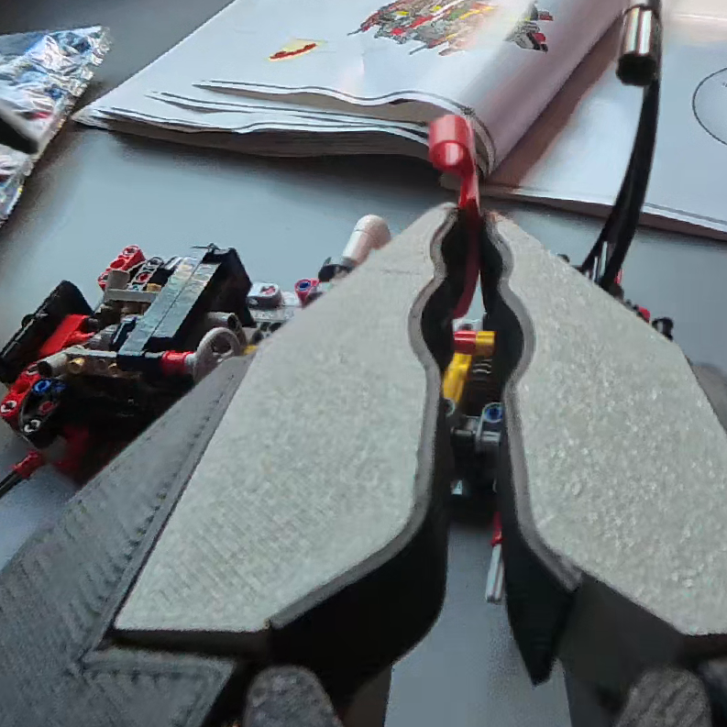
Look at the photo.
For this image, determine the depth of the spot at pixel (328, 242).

approximately 0.339 m

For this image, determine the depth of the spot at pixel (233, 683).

approximately 0.066 m

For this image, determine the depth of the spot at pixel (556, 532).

approximately 0.073 m

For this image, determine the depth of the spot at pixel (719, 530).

approximately 0.071 m

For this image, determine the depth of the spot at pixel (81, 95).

approximately 0.492 m

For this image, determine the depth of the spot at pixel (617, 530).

approximately 0.072 m

